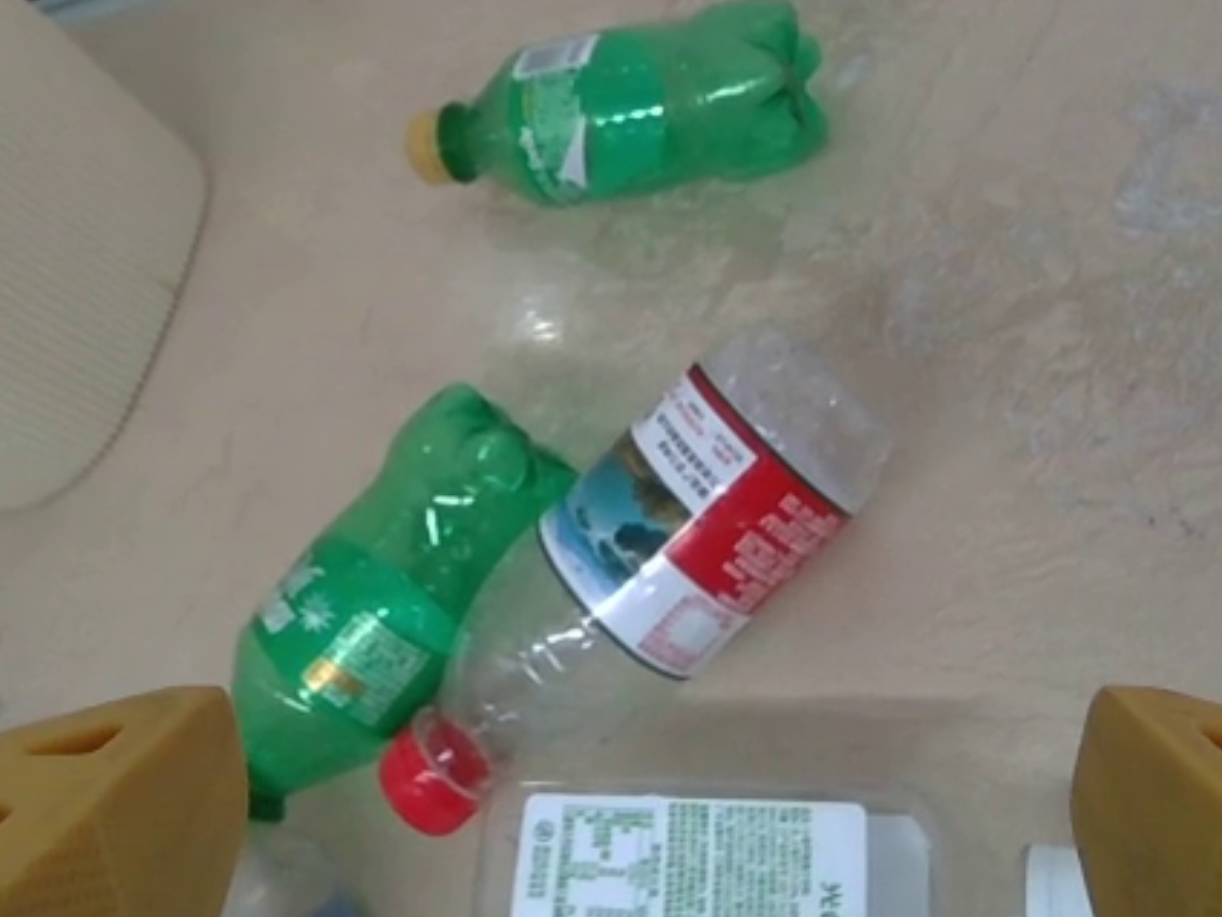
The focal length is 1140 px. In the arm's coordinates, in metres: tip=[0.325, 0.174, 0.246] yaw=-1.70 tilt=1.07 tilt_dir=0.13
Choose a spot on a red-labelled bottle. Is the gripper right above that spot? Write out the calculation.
Red-labelled bottle: pixel (701, 514)
Where the gripper would land: (1036, 909)
Offset right in the picture ≈ -0.065 m
Offset up in the picture ≈ 0.091 m
Picture right, in the arm's axes = (cos(yaw), sin(yaw)) = (cos(-1.70), sin(-1.70)) = (-0.129, -0.992)
Picture up, in the arm's axes = (-sin(yaw), cos(yaw)) = (0.992, -0.129)
Move = offset right * picture right + offset up * picture up = -0.065 * (-0.129, -0.992) + 0.091 * (0.992, -0.129) = (0.099, 0.053) m
Goal = tip + move = (0.325, 0.174) + (0.099, 0.053) = (0.424, 0.227) m
Distance to move = sqrt(0.099^2 + 0.053^2) = 0.112 m
Lined up (within 0.02 m)? 0.112 >= 0.02, so no
